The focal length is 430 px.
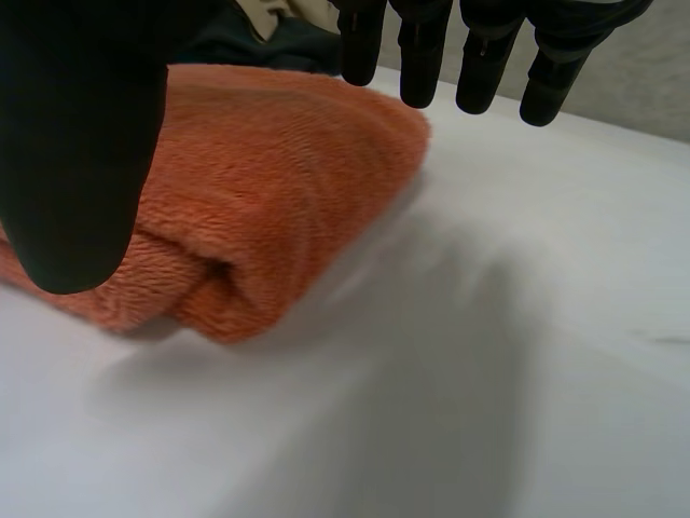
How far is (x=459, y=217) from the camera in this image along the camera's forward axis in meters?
0.244

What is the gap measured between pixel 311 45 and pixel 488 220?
0.382m

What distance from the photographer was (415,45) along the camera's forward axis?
0.127 metres

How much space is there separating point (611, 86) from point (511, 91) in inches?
5.30

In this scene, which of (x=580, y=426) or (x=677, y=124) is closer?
(x=580, y=426)

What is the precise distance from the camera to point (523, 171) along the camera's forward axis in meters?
0.325

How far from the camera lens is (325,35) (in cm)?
54.5

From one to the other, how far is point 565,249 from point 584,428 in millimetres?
118

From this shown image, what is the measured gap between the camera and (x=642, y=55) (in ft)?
1.780

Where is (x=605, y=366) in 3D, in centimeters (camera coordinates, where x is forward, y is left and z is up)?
(15.7, -9.9, -4.1)

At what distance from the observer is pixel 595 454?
0.126 meters

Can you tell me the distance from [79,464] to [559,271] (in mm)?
208

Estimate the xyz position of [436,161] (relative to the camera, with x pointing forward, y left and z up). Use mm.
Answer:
(317, -71, 70)

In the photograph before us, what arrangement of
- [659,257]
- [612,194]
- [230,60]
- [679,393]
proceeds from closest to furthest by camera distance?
[679,393]
[659,257]
[612,194]
[230,60]

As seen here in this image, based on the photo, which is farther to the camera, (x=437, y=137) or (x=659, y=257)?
(x=437, y=137)

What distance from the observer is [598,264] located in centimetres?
21.7

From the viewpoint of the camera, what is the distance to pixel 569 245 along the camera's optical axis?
0.758 feet
